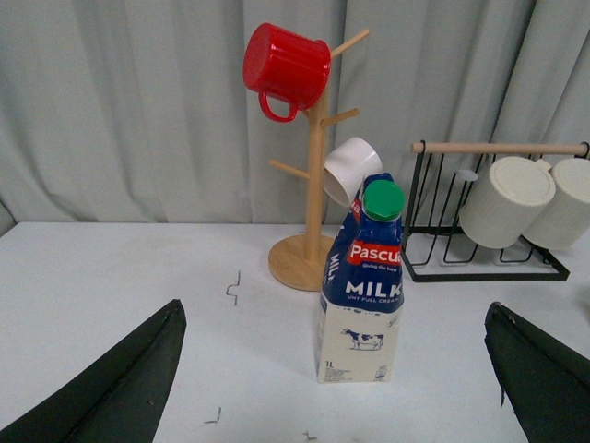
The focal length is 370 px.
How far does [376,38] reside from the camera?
1.481 feet

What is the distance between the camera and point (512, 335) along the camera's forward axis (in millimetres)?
89

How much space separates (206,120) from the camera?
1.695 feet

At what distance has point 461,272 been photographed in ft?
1.743

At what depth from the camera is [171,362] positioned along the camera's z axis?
0.091m

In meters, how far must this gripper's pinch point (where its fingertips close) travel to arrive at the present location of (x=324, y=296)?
0.227

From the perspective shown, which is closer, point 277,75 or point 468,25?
point 277,75

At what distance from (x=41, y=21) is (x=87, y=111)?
0.109 meters

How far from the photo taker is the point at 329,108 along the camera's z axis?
50.9cm

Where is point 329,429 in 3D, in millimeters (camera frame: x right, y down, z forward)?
(32, 185, 335)

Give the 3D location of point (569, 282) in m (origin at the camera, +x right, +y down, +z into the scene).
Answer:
(0.393, 0.080, 0.522)

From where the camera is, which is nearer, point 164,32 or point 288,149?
point 164,32

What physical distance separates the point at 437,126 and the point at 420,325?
0.948 ft

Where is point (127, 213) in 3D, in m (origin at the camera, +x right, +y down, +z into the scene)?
(-0.284, -0.023, 0.621)

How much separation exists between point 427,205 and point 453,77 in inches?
7.63

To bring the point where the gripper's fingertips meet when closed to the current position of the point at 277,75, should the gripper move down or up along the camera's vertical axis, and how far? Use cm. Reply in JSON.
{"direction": "up", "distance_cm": 17.0}

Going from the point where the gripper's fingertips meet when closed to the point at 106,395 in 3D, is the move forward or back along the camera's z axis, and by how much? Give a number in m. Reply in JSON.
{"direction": "back", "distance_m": 0.036}

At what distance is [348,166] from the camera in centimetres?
46.8

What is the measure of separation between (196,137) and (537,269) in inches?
21.06

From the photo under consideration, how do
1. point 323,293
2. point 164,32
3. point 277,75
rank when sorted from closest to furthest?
point 323,293, point 277,75, point 164,32

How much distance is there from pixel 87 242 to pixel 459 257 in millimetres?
583

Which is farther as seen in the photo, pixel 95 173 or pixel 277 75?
pixel 95 173

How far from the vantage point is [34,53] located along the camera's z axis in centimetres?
45.8

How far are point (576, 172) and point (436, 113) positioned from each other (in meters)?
0.190

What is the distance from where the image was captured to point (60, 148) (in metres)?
0.543

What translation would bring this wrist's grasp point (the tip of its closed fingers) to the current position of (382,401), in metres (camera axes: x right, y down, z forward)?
(0.077, 0.149, 0.258)

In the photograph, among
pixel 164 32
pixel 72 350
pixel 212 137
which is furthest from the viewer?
pixel 212 137
